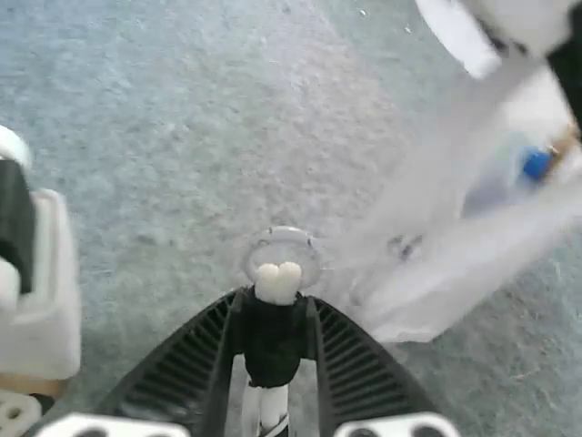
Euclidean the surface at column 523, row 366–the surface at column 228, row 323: 9.8 inches
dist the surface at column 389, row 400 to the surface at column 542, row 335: 10.7 inches
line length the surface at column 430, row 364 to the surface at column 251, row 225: 5.8 inches
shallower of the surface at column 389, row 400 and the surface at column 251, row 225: the surface at column 389, row 400
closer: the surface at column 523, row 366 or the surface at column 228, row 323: the surface at column 228, row 323
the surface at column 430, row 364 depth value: 10.2 inches
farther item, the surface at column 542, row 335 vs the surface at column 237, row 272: the surface at column 542, row 335
